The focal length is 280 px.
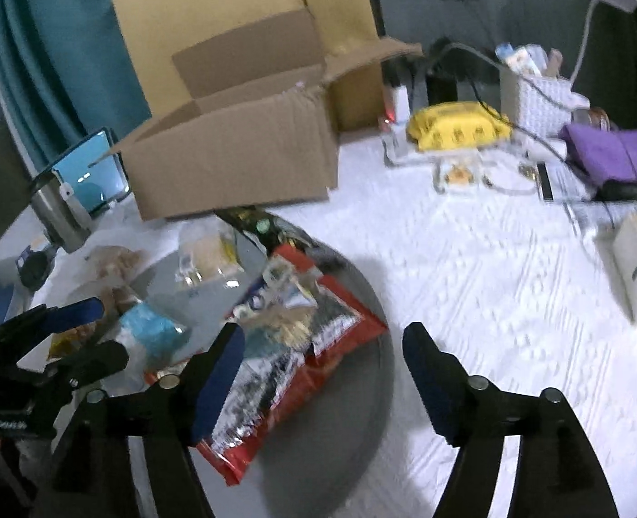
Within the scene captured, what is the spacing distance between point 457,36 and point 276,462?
0.849 metres

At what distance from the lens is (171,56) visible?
0.357 metres

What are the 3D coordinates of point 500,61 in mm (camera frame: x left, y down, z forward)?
(-275, -297, 277)

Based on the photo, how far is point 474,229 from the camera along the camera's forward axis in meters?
0.229

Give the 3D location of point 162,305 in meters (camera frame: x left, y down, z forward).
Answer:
(0.158, 0.048, 0.250)

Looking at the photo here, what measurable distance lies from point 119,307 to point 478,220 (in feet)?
1.198

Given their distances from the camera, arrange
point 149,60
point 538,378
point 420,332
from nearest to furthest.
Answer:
point 420,332 → point 538,378 → point 149,60

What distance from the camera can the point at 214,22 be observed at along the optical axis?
324 mm

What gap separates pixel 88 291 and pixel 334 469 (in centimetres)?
27.4

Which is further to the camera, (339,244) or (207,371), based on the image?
(339,244)

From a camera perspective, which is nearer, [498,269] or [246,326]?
[246,326]

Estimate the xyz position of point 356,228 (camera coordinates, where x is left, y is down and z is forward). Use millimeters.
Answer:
(-36, -30, 270)

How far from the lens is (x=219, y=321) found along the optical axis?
0.222 meters

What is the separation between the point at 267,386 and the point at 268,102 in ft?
0.815

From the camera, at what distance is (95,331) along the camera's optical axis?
0.199 m

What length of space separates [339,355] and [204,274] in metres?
0.151

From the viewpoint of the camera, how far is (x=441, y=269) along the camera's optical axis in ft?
0.690

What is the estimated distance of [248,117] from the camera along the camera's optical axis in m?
0.253

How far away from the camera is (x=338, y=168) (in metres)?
0.365

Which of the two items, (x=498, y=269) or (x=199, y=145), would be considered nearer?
(x=498, y=269)

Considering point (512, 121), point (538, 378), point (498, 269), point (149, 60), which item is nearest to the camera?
point (538, 378)

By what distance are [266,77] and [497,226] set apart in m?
0.439

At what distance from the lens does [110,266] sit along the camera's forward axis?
273 mm
